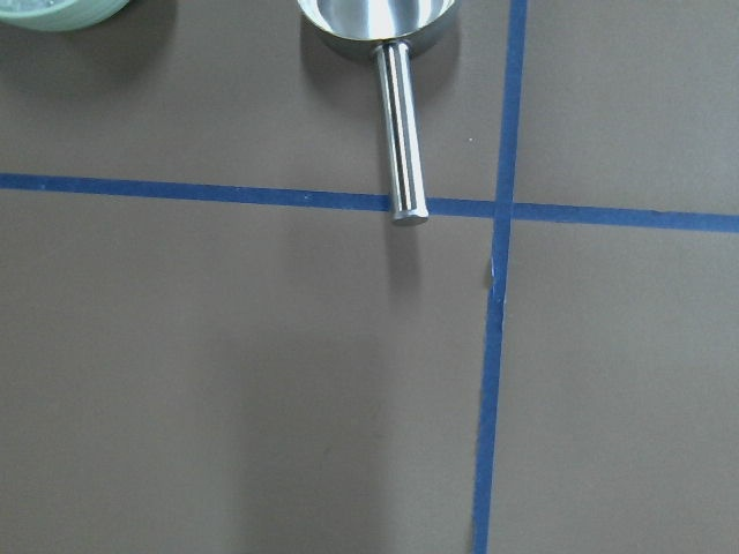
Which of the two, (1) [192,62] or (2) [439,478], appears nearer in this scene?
(2) [439,478]

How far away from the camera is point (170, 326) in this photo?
12.90 inches

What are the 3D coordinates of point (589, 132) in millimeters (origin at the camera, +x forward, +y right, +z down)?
(313, 128, -84)

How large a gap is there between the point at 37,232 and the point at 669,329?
0.39 meters

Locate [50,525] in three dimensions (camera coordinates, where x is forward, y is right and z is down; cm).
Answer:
(32.8, -19.8, 15.5)

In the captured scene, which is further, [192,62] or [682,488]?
[192,62]

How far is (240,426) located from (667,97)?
1.045 feet

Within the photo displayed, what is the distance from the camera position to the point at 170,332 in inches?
12.89

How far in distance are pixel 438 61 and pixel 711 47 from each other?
0.16 meters

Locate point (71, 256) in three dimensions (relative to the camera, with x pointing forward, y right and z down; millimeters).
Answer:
(334, -188, -12)

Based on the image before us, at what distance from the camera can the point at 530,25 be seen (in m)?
0.32

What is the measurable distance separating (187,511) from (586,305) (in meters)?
0.27

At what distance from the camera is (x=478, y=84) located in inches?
12.57

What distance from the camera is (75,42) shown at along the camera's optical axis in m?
0.34

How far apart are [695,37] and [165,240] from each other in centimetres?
33.9

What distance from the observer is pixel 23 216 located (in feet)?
1.11

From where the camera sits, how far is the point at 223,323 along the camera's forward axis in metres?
0.33

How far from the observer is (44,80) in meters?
0.34

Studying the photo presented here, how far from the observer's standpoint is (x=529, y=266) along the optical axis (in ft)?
1.03

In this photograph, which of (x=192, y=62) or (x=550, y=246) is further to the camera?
(x=192, y=62)

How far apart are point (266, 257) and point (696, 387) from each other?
26.1cm
